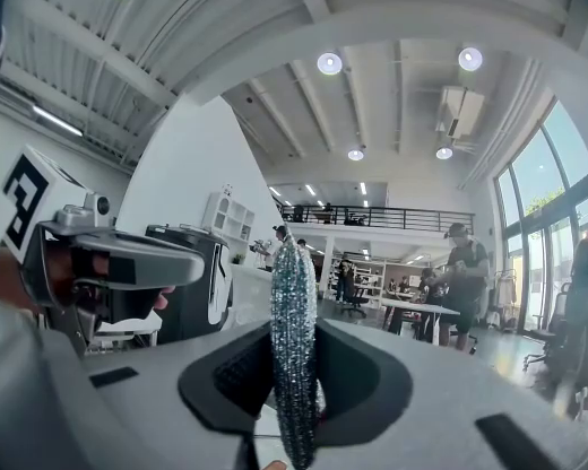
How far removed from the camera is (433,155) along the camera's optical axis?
428.6 centimetres

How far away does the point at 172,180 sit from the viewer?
1601 mm

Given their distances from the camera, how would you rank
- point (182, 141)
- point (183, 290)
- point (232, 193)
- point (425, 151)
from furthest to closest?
point (425, 151), point (232, 193), point (182, 141), point (183, 290)

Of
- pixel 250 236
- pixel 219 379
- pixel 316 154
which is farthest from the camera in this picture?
pixel 316 154

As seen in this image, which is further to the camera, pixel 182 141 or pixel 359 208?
pixel 359 208

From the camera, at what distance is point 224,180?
286.6 cm

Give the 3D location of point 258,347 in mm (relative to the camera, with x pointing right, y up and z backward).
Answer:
(-17, -54, -72)

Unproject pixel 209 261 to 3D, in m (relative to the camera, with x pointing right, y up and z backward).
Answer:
(-0.754, -0.237, -1.422)

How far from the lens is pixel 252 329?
0.081 metres

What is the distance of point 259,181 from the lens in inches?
148.95

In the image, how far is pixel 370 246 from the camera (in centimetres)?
555.0

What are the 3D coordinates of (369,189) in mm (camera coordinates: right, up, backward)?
(2698, 1653, -5676)

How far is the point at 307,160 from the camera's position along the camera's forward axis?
628.8 cm

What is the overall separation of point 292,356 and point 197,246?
4.726 ft

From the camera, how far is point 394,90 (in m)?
3.005

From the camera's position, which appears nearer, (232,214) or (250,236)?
(232,214)

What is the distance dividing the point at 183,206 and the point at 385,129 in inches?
219.32

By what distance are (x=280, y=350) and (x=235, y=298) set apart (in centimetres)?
107.6

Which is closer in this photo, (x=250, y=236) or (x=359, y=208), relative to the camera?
(x=250, y=236)

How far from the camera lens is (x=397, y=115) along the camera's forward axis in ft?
12.021

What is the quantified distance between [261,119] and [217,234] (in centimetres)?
429.8

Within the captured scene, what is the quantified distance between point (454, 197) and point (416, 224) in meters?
1.641

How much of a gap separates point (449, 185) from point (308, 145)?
5198 millimetres
